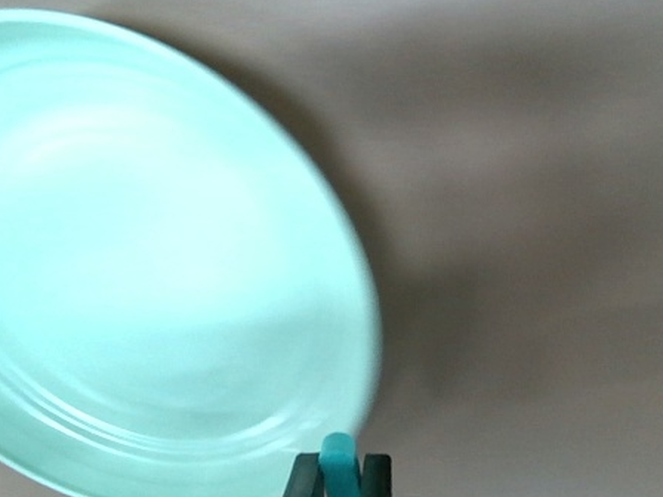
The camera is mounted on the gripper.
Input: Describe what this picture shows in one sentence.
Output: A pale mint-green plate lies on a plain greyish-brown surface, with dark gripper tips and a teal piece between them at the bottom edge.
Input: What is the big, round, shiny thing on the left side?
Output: It is a plate.
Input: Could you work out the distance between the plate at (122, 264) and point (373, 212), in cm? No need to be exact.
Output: 10
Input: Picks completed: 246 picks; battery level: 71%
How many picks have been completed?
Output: 246 picks have been completed.
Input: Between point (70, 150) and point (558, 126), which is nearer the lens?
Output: point (558, 126)
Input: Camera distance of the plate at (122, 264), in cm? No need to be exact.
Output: 22
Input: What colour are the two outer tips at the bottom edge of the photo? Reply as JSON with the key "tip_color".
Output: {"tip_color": "black"}
